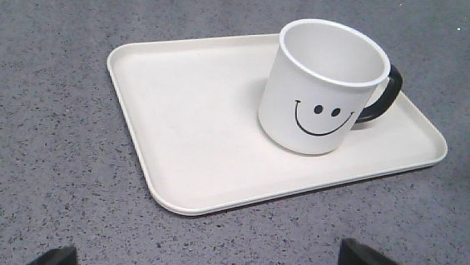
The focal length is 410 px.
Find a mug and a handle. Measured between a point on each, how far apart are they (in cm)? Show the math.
Mug: pixel (329, 67), depth ≈ 37.2 cm
Handle: pixel (378, 108), depth ≈ 38.7 cm
Offset in the image plane ≈ 6.1 cm
Depth offset = 38.7 - 37.2 = 1.5 cm
Total distance = √(offset in the image plane² + depth offset²) = √(6.1² + 1.5²) = 6.3 cm
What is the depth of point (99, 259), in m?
0.286
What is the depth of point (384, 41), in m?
0.537
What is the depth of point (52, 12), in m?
0.464
